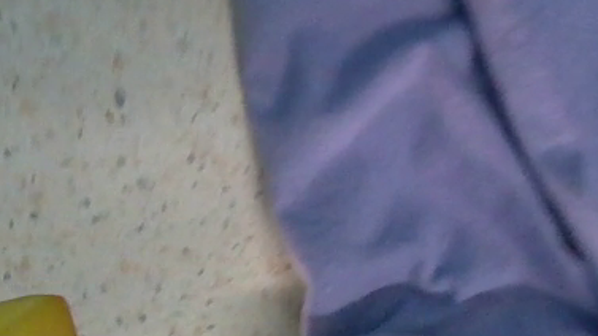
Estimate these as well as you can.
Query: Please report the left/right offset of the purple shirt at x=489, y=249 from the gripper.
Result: 4.6 cm to the right, more or less.
